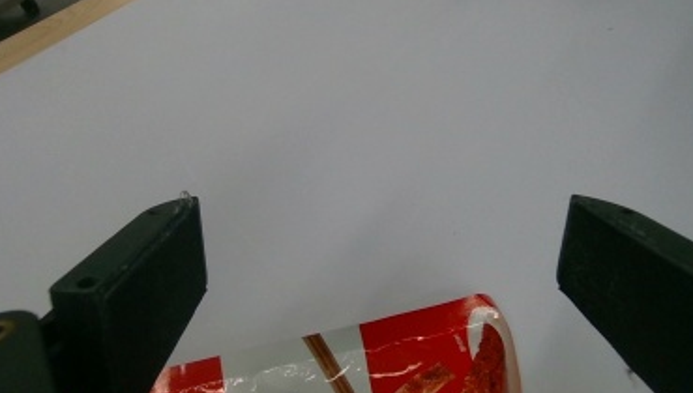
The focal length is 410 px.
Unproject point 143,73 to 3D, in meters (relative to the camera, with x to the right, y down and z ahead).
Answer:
(-0.147, -0.089, 0.289)

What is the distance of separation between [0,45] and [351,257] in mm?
388

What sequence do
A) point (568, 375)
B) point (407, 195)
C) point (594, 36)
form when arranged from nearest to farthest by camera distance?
point (568, 375)
point (407, 195)
point (594, 36)

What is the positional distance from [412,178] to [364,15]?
6.16 inches

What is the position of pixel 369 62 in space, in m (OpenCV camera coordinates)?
(0.016, -0.092, 0.278)

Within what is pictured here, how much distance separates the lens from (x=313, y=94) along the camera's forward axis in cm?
26.4

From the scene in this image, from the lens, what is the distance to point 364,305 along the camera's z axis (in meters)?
0.186

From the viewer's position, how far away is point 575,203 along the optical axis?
8.8 centimetres

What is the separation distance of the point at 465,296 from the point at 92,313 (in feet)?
0.517

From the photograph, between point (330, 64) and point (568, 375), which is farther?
point (330, 64)

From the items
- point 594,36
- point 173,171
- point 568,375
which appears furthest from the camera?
point 594,36

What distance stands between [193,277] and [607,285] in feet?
0.278

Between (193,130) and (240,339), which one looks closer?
(240,339)

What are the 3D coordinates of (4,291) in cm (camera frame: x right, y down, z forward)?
(-17.4, 4.8, 20.2)

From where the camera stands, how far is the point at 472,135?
23.7 cm

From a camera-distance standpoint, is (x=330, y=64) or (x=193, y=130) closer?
(x=193, y=130)

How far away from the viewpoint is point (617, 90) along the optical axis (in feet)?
0.817

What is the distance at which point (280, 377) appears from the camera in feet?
0.526

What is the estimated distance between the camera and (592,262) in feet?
0.277

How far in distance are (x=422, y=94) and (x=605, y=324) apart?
7.76 inches

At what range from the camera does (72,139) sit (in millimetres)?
257

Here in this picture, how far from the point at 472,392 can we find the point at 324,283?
0.079m

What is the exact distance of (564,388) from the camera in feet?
0.532
